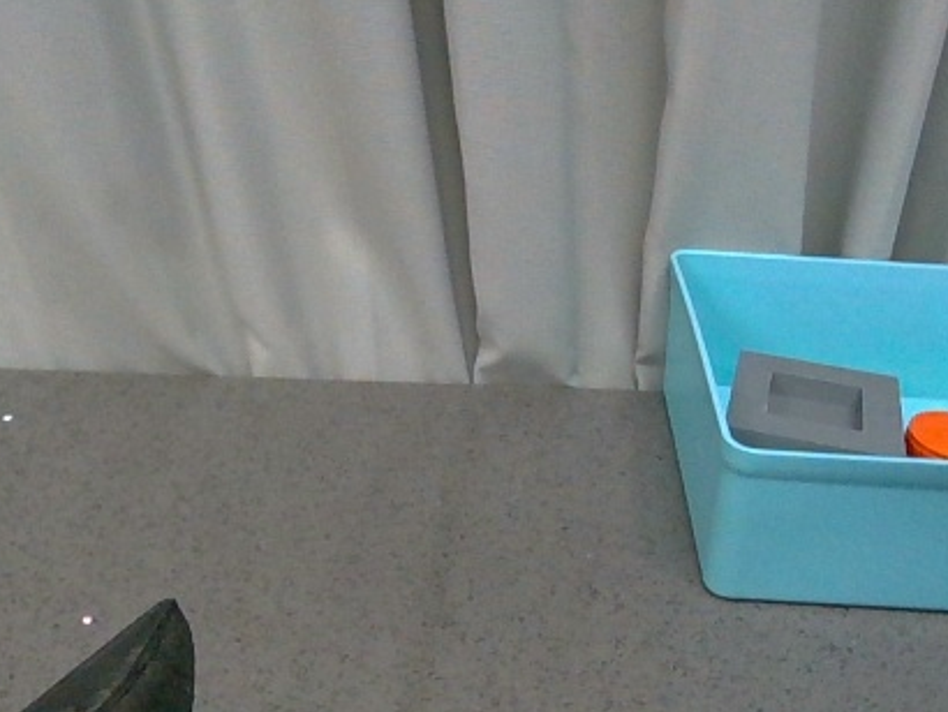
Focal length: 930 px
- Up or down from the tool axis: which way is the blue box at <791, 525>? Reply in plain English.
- In the tool frame, pointing straight at the blue box at <791, 525> requires the gripper to move down.
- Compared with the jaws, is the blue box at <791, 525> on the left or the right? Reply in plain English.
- Horizontally, the blue box at <791, 525> is offset from the gripper to the right.
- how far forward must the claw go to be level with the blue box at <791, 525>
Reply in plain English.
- In the gripper's forward direction, the gap from the tips to the blue box at <791, 525> measures 29.3 cm.
